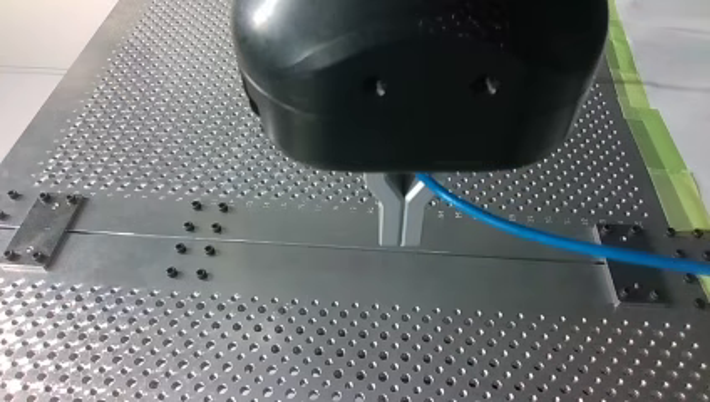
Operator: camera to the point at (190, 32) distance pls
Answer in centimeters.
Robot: 81.2 cm
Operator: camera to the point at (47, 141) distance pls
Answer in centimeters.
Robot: 65.2 cm
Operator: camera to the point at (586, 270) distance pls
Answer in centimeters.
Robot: 53.1 cm
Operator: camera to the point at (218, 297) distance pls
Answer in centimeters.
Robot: 50.5 cm
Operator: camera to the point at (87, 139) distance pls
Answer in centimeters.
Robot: 65.4 cm
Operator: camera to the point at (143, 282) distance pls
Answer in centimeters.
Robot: 51.6 cm
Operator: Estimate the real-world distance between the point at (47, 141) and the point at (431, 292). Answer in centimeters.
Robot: 52.1 cm
